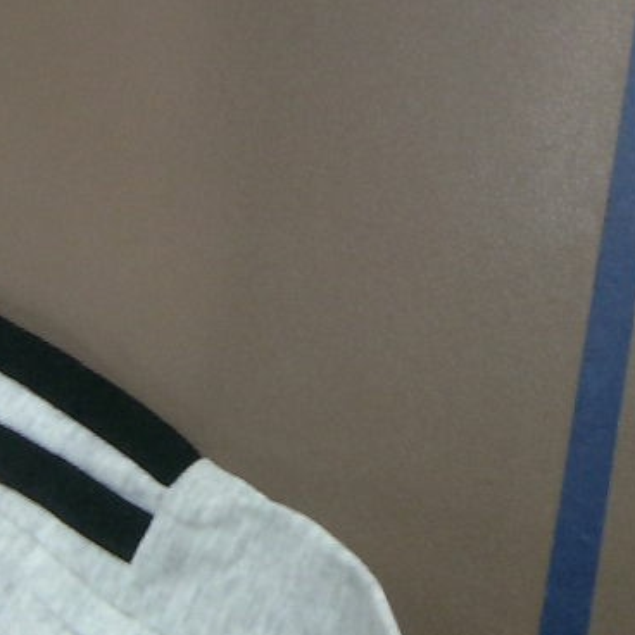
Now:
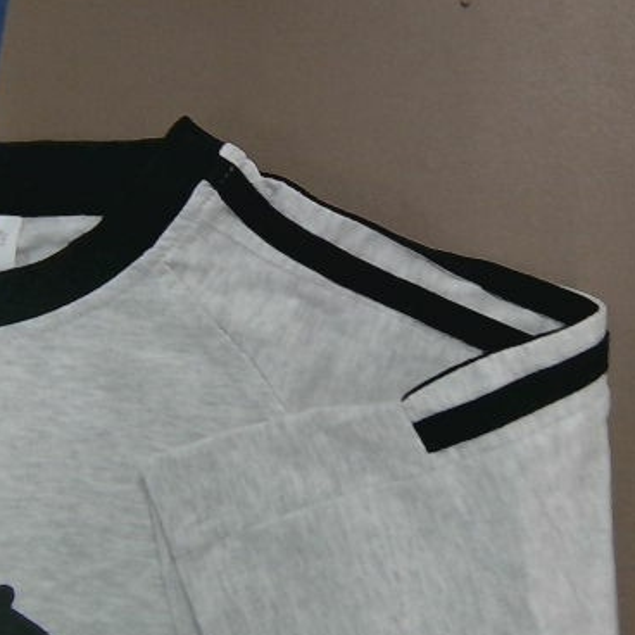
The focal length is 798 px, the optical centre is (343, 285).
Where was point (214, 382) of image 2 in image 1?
out of view
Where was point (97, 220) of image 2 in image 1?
out of view
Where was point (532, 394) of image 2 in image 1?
out of view
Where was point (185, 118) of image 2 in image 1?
out of view
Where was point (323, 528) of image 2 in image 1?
out of view
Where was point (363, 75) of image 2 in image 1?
out of view
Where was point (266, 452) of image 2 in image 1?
out of view
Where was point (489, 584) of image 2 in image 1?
out of view
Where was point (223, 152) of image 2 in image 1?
out of view
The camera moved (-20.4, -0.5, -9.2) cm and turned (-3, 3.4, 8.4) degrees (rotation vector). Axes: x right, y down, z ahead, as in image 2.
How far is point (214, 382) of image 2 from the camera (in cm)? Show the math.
Same point in image 1: out of view, so can't triangulate
Estimated depth ≈ 28.3 cm
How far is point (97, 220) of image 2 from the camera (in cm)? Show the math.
Same point in image 1: out of view, so can't triangulate
Estimated depth ≈ 29.7 cm
